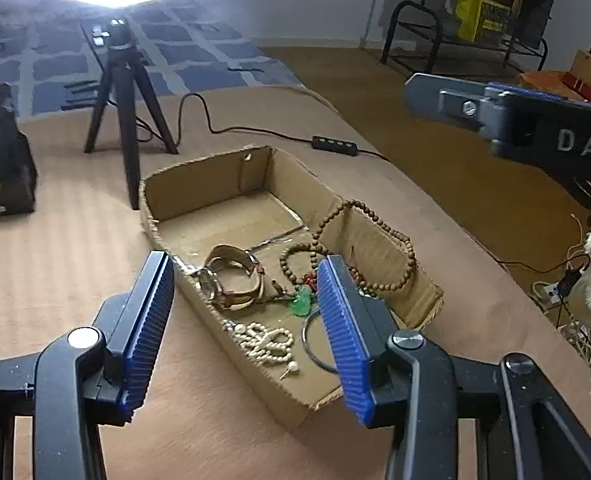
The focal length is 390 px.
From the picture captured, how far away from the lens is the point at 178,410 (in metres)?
0.271

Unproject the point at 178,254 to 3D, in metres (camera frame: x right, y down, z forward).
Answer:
(-0.111, 0.016, 0.365)

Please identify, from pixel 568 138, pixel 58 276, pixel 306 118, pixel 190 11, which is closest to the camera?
pixel 568 138

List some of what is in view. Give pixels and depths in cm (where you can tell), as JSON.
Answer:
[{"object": "white pearl strand", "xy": [264, 339]}, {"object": "brown leather bracelet", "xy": [236, 275]}, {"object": "open cardboard box", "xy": [172, 202], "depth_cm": 38.7}, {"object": "green pendant", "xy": [301, 304], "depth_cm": 35.1}, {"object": "long wooden bead necklace", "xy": [376, 247]}]

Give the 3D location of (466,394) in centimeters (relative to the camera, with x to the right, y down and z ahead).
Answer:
(3.8, 3.5, 7.6)

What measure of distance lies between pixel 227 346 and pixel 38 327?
16.5cm

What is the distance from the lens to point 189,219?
1.329ft

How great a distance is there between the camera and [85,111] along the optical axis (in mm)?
514

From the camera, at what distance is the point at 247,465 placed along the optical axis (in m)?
0.254

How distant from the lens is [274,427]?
0.280m

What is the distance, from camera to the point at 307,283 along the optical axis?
371 mm

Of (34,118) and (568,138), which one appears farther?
(34,118)

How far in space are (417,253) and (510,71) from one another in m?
2.801

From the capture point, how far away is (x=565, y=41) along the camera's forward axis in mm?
2160

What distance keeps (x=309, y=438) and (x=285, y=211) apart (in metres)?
0.250

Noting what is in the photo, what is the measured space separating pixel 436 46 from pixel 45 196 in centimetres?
177.7

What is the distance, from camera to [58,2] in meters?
0.785

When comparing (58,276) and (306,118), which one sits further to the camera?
(306,118)
